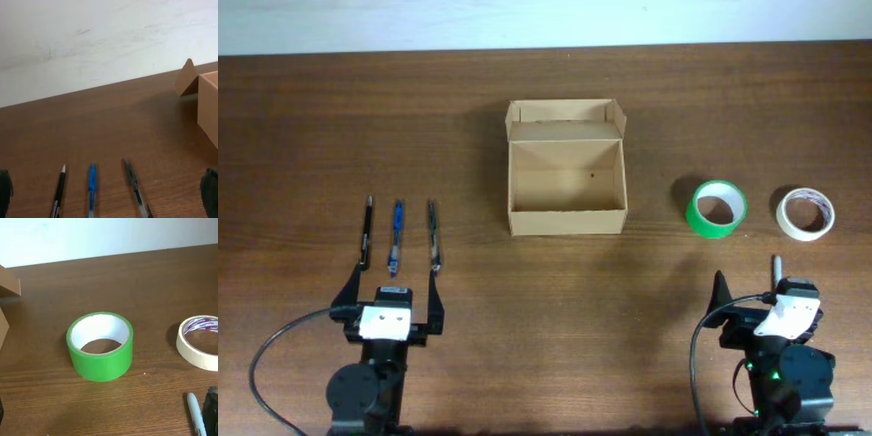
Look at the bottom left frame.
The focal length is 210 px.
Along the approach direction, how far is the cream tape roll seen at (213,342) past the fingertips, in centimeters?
20.4 centimeters
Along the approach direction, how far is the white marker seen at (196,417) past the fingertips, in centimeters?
9.3 centimeters
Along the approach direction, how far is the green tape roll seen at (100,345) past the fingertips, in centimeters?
21.4 centimeters
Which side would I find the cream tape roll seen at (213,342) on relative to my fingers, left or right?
right
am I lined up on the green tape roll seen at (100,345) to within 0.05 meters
no
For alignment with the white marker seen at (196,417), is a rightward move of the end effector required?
yes
